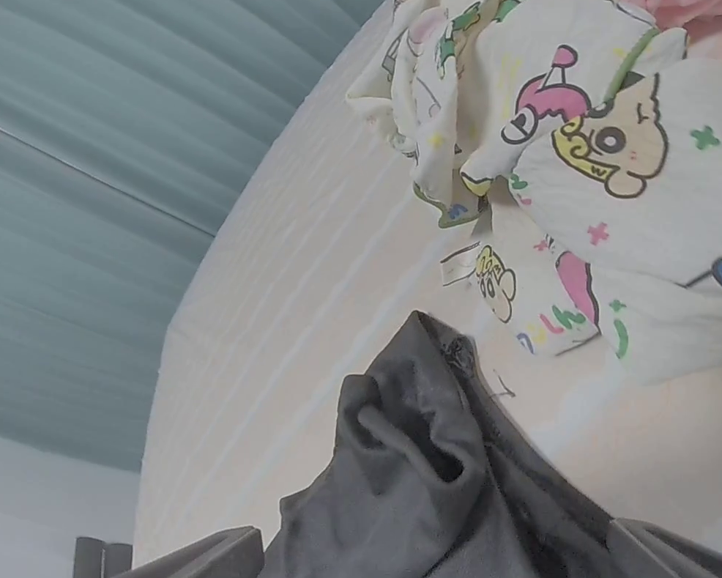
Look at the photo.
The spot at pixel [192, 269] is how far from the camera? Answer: Looks like 165.9 cm.
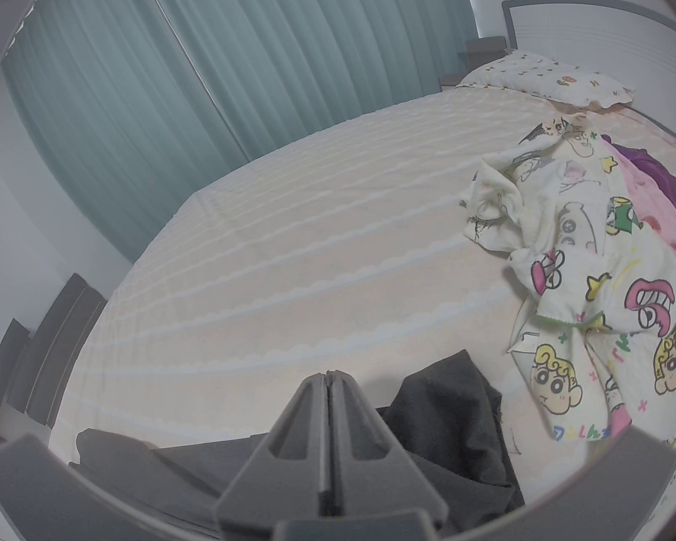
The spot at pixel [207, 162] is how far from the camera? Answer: Looks like 123.8 cm.
